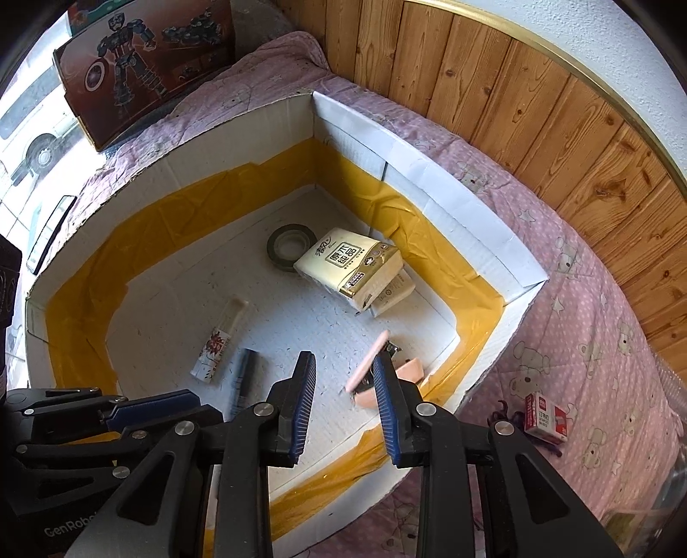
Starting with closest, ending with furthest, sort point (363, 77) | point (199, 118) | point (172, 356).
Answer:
point (172, 356) → point (199, 118) → point (363, 77)

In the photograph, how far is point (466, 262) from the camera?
165 mm

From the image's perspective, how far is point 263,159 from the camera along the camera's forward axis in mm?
203

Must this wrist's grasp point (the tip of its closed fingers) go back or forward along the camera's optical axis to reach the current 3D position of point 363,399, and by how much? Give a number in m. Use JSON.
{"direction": "forward", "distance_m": 0.053}

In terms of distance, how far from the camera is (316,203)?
0.874 feet

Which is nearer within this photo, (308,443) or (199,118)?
(308,443)

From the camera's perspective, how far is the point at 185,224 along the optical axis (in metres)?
0.195

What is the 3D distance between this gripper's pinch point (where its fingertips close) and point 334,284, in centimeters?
7.3

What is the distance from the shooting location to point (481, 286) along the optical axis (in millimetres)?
167

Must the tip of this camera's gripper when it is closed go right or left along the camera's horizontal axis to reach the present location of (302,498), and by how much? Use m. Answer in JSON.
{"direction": "left", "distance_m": 0.025}

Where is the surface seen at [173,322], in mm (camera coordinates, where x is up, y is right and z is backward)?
(-30, -162, -213)

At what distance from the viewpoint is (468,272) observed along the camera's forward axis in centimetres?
17.0

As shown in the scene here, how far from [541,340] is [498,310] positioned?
13.6 cm

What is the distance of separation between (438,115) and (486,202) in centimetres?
19.8

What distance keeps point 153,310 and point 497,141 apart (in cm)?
51.2

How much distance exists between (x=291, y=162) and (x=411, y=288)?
0.161m

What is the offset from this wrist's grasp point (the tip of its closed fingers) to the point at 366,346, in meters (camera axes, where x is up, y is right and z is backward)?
(-0.010, 0.018, -0.087)

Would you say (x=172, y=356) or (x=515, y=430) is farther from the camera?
(x=172, y=356)

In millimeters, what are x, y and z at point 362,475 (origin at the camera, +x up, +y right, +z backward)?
(-90, 9, -106)

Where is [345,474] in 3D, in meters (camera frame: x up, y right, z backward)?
(-0.099, 0.001, -0.117)

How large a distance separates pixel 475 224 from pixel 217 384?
22.7 centimetres

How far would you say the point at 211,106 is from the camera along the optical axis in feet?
1.202

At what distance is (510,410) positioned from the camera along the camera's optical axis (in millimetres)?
194

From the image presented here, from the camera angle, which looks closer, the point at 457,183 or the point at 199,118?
the point at 457,183

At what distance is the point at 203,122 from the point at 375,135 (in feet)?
1.252

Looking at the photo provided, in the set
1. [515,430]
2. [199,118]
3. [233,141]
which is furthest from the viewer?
[199,118]

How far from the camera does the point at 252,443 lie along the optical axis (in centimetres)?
6.2
